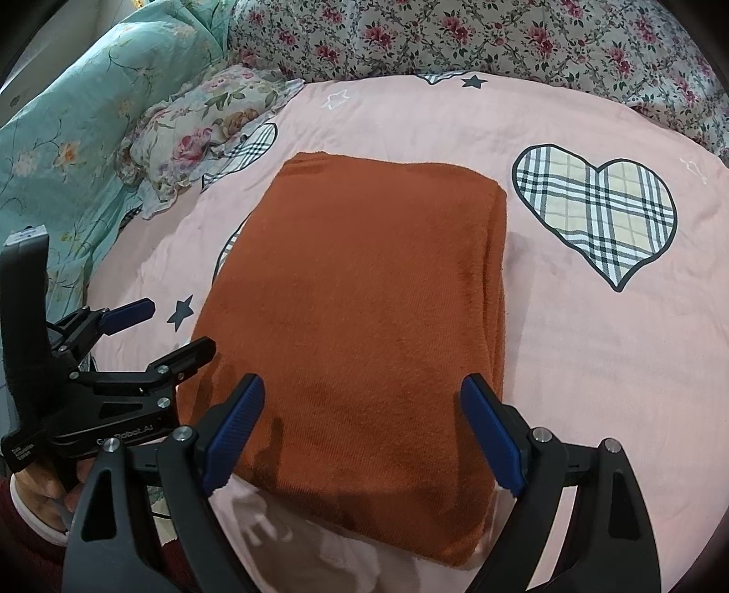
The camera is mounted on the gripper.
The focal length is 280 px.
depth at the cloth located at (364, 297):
16.2 cm.
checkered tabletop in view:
Nope.
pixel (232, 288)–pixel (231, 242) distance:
13.4 cm.
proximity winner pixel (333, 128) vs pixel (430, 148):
Pixel (430, 148).
